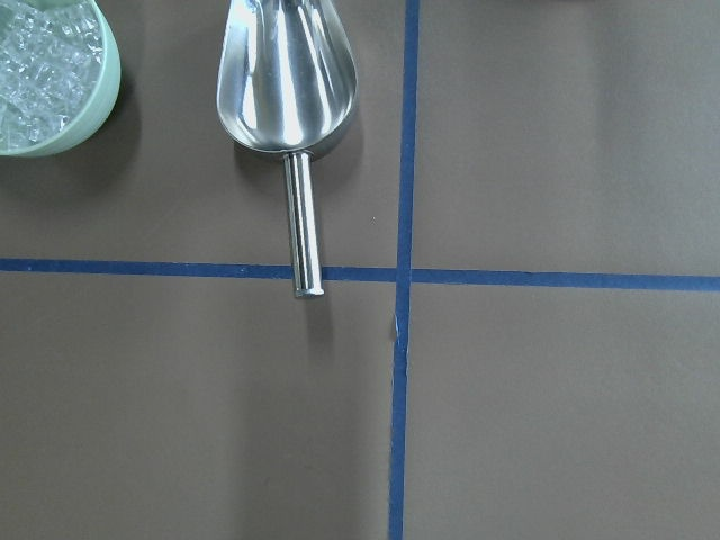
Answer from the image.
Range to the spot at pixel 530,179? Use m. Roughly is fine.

0.37

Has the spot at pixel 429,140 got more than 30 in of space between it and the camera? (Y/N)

N

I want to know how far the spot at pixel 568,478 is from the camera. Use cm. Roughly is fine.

35

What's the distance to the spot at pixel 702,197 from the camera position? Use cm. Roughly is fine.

36

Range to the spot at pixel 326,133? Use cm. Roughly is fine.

34

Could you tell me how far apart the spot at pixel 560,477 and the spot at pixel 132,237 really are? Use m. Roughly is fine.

0.35

